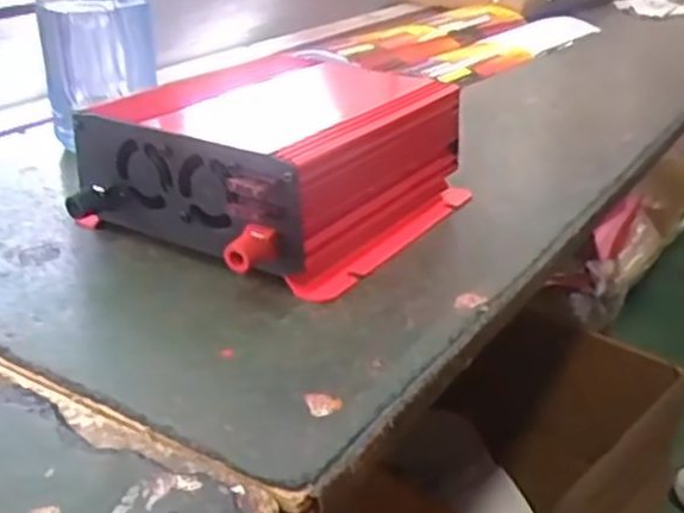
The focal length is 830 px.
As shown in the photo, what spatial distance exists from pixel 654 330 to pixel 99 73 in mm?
1475

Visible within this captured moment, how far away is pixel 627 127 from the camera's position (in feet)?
2.079

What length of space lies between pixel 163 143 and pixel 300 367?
0.131 metres

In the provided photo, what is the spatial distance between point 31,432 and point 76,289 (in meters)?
0.103

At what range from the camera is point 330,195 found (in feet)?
1.280

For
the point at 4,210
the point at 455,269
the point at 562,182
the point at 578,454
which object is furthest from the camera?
the point at 578,454

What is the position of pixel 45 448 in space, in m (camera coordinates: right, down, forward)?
(-0.101, 0.066, 0.288)

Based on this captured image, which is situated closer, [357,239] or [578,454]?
[357,239]

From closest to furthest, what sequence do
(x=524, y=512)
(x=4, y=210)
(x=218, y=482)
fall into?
1. (x=218, y=482)
2. (x=4, y=210)
3. (x=524, y=512)

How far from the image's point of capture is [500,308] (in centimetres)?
39.0

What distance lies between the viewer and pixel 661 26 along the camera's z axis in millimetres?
995

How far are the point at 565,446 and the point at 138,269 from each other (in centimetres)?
65.3

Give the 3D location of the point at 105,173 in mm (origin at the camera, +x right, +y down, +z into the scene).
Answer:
(-120, -42, 426)

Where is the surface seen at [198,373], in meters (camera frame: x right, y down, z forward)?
(-0.058, 0.047, 0.336)

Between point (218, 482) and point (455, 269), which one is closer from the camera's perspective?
point (218, 482)

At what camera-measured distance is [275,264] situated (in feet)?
1.259

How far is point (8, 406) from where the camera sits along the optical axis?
1.018 ft

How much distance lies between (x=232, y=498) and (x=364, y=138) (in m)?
0.197

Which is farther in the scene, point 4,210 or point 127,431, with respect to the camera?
point 4,210

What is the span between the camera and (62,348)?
343mm

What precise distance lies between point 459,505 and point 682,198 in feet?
2.275

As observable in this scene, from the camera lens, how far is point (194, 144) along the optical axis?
14.93 inches

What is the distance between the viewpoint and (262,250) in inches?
14.66
